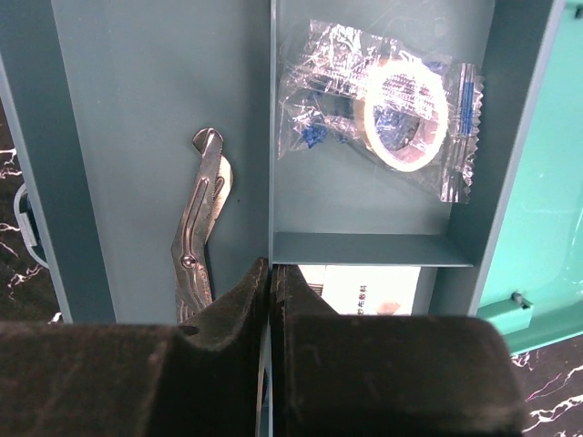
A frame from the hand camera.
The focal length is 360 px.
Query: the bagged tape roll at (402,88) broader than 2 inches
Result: Nope
